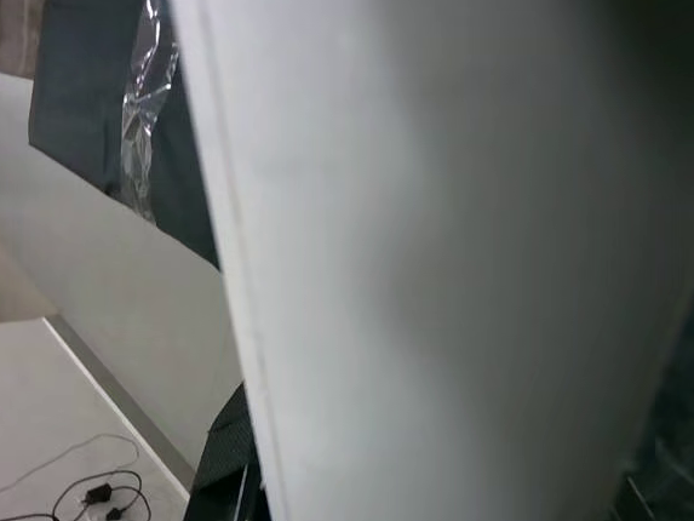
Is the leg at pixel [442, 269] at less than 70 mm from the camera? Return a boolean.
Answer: true
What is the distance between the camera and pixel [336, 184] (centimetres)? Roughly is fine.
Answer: around 5 cm
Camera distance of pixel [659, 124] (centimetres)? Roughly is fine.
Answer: around 5 cm
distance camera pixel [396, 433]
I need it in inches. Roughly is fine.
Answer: around 2 in
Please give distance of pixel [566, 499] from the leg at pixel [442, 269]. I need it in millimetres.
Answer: around 37 mm
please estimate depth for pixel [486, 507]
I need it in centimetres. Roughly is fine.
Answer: around 6 cm
